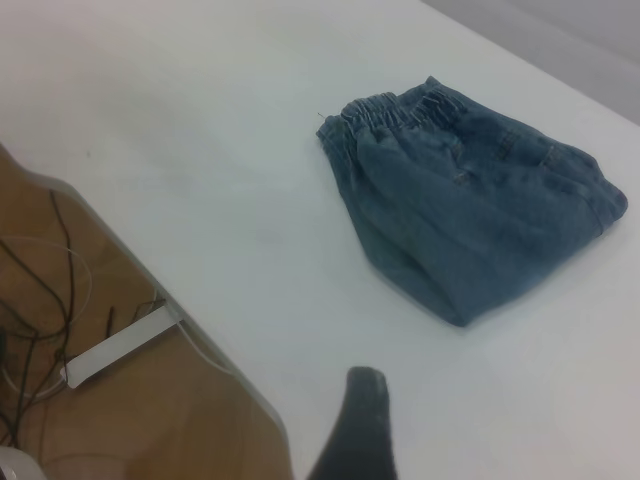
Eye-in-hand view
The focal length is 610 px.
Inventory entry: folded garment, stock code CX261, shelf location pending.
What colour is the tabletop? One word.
White
Can you measure the white strip at [121, 345] to the point at [315, 313] (inches)? Round it. Digits only.
37
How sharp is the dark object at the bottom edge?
Blurry and out of focus
From the camera, how far is the white strip at [121, 345] (inches)? Round it. Digits only.
53
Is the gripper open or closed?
Can't tell from this view
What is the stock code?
The stock code is CX261.
